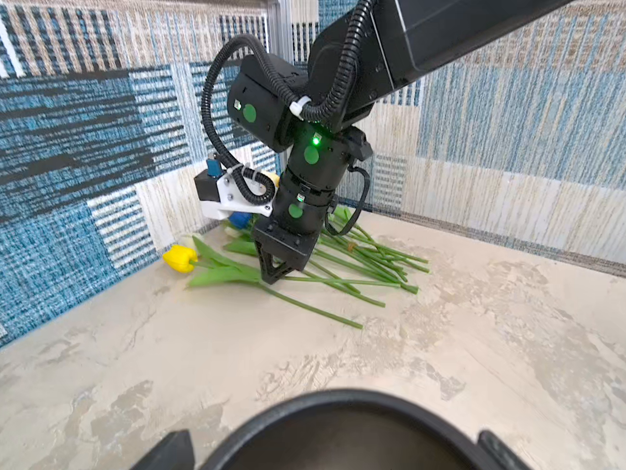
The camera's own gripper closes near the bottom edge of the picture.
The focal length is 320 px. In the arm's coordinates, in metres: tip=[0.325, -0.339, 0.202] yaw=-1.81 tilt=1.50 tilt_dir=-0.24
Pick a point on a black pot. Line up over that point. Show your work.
Black pot: pixel (335, 398)
Spot straight below the gripper: (326, 451)
Offset right in the image ≈ 0.003 m
Offset up in the image ≈ -0.002 m
Image right, in the arm's axes = (cos(yaw), sin(yaw)) = (cos(-1.81), sin(-1.81)) = (-0.237, -0.972)
Image up, in the arm's axes = (-sin(yaw), cos(yaw)) = (0.972, -0.237)
Move = offset right · image right + offset up · image up = 0.003 · (-0.237, -0.972) + (-0.002) · (0.972, -0.237) = (-0.003, -0.002) m
Target = tip + move = (0.325, -0.339) + (-0.003, -0.002) = (0.322, -0.341) m
Length of the move = √((-0.003)² + (-0.002)²) = 0.004 m
Lined up before the move (within 0.02 m)? 0.004 < 0.02, so yes
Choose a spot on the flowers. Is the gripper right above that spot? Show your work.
Flowers: pixel (365, 257)
Spot straight below the gripper: (326, 451)
Offset right in the image ≈ 0.056 m
Offset up in the image ≈ 0.389 m
Image right, in the arm's axes = (cos(yaw), sin(yaw)) = (cos(-1.81), sin(-1.81)) = (-0.237, -0.972)
Image up, in the arm's axes = (-sin(yaw), cos(yaw)) = (0.972, -0.237)
Move = offset right · image right + offset up · image up = 0.056 · (-0.237, -0.972) + 0.389 · (0.972, -0.237) = (0.365, -0.147) m
Target = tip + move = (0.325, -0.339) + (0.365, -0.147) = (0.690, -0.486) m
Length of the move = √(0.365² + (-0.147)²) = 0.393 m
Lined up (within 0.02 m)? 0.393 ≥ 0.02, so no
